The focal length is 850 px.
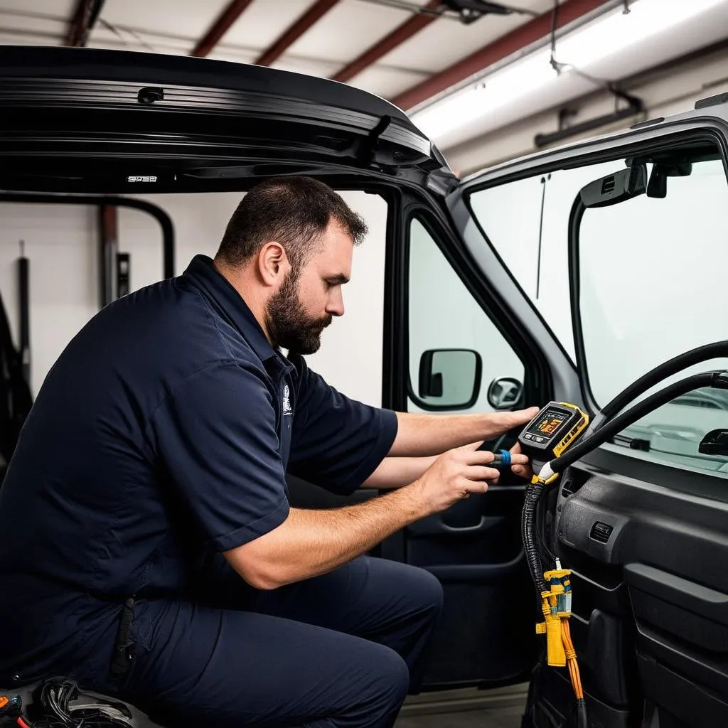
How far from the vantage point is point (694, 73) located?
19.1ft

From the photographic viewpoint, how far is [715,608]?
1.36m

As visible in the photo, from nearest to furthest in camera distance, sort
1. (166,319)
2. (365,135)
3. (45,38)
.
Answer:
(166,319) → (365,135) → (45,38)

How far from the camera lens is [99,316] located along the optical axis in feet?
5.48

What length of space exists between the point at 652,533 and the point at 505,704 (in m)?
1.21

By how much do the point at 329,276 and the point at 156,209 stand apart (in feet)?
6.94

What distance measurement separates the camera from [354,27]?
6133mm

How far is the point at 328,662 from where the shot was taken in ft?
5.57

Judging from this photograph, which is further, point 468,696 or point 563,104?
point 563,104

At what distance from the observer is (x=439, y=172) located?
222 cm

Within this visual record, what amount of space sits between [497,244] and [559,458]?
833 millimetres

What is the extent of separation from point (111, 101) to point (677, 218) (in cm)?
132

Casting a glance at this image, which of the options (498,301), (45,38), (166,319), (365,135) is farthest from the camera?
(45,38)

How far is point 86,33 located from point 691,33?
13.2 feet

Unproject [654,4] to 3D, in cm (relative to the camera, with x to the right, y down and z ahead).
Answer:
(151, -187, 441)

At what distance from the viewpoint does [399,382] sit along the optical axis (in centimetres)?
236

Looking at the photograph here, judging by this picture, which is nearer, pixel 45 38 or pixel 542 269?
pixel 542 269

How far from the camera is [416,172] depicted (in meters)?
2.17

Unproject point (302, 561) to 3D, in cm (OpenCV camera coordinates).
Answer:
(-11, 37, 158)

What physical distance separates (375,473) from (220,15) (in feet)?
15.8

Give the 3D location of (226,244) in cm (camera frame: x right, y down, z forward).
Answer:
(-29, -25, 178)

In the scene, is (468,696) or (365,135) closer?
(365,135)

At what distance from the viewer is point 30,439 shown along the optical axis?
160 centimetres
